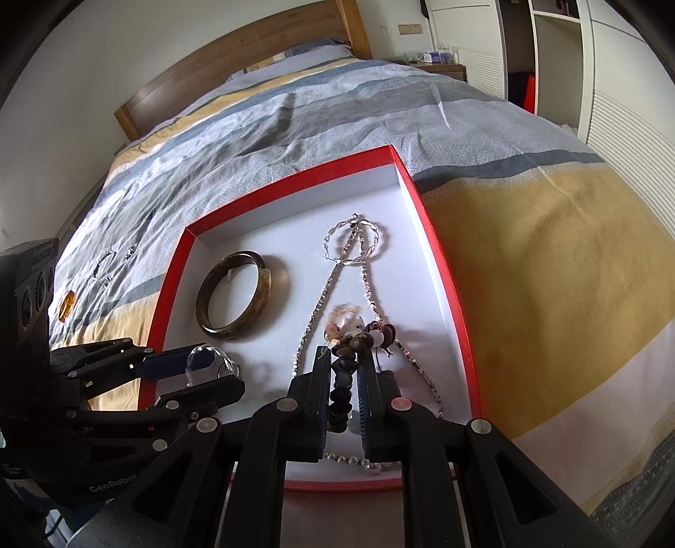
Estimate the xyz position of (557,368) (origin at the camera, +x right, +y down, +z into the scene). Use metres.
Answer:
(0.110, 0.042, 0.096)

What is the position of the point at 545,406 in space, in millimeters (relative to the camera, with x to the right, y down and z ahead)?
(99, 58, 88)

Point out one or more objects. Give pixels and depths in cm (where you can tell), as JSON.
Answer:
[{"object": "pearl strand", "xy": [355, 461]}, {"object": "brown bead bracelet", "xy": [349, 346]}, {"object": "box floor", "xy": [400, 296], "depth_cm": 15.5}, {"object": "striped bedspread", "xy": [506, 261], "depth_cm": 13.6}, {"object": "thin bracelet", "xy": [103, 262]}]

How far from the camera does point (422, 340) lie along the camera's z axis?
0.136 m

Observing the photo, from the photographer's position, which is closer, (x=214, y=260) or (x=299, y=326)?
(x=299, y=326)

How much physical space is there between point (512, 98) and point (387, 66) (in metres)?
0.831

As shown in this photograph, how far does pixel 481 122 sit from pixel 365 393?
329 millimetres

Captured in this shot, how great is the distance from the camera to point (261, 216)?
21.8 centimetres

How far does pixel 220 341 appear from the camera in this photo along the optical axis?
174mm

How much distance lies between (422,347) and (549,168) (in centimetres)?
21.3

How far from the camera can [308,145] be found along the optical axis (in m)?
0.300

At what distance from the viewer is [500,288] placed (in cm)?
12.9

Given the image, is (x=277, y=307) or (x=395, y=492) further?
(x=277, y=307)

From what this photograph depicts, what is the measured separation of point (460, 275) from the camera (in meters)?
0.141

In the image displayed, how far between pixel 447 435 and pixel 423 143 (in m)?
0.257

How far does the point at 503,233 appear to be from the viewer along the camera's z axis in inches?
5.77

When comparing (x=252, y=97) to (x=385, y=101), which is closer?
(x=385, y=101)

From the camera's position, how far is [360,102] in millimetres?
376
